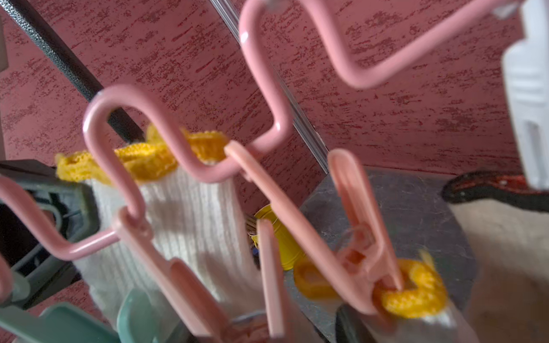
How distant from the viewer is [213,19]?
2.391ft

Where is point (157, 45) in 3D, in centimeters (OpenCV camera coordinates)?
(-28.4, -28.5, 67.5)

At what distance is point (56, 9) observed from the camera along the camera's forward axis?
579 millimetres

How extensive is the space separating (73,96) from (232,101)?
36.7 centimetres

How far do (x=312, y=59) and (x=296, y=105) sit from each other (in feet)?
0.633

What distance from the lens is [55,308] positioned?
0.107 meters

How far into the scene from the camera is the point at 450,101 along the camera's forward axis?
476 millimetres

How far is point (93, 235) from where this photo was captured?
4.00 inches

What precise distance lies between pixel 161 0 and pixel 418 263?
777 millimetres

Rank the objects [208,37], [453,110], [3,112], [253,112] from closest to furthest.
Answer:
[453,110] < [3,112] < [208,37] < [253,112]

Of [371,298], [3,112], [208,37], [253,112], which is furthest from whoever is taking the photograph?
[253,112]

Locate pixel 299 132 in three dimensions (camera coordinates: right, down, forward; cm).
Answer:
(7.4, -11.4, 86.7)

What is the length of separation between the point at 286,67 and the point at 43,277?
0.713 meters

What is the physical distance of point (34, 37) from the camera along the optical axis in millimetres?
199

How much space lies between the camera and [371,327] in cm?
9.3

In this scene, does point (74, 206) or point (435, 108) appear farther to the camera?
point (435, 108)

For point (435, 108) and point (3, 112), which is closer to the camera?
point (435, 108)

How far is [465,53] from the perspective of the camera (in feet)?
1.324

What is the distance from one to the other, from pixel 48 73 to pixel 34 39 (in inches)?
19.75

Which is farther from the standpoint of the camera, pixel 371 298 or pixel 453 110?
pixel 453 110

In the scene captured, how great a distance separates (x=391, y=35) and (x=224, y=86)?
0.443 metres

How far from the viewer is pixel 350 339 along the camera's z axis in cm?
8.0

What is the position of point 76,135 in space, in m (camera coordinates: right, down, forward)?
(-0.439, -0.074, 0.617)
